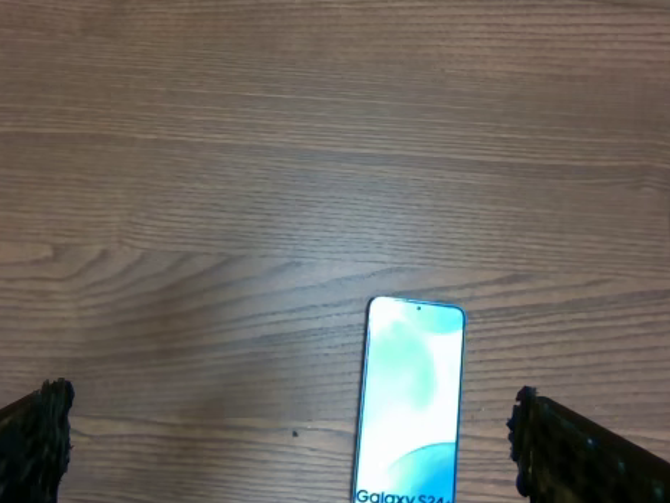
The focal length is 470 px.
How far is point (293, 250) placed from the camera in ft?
1.188

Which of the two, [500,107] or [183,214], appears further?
[500,107]

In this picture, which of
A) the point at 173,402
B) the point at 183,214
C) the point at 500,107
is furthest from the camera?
the point at 500,107

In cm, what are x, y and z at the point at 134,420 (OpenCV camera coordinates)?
(-14.4, 12.1, 32.4)

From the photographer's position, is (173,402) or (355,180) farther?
(355,180)

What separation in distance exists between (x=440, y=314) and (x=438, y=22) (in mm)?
253

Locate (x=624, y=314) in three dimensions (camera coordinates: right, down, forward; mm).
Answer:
(236, 52, 401)

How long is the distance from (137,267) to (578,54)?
42.0cm

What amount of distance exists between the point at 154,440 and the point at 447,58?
385 mm

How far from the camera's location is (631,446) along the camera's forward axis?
0.075m

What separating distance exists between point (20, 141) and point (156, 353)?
194mm

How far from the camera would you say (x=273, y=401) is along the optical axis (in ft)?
1.123

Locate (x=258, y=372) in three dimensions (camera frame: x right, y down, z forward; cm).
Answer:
(-5.7, 9.0, 34.4)

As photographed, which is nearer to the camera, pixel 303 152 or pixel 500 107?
pixel 303 152

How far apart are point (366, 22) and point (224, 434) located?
1.157ft

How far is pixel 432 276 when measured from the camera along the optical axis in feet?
1.240

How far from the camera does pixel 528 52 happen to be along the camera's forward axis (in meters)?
0.424

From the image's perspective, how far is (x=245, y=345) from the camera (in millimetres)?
345

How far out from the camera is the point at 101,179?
345 mm

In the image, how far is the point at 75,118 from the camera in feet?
1.143

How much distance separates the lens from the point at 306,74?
0.386 meters

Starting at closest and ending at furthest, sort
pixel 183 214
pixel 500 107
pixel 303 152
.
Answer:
pixel 183 214
pixel 303 152
pixel 500 107

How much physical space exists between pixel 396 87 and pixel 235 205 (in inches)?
6.65
